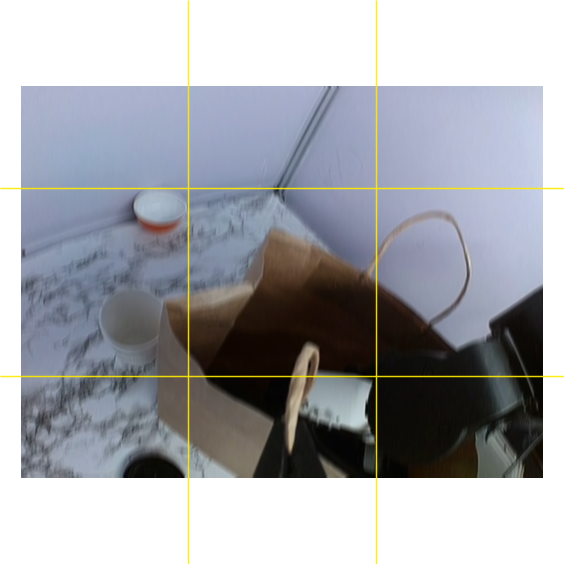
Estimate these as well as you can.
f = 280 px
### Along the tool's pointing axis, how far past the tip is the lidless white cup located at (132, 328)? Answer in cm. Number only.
24.1

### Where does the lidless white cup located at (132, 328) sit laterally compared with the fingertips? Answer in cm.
23.1 to the left

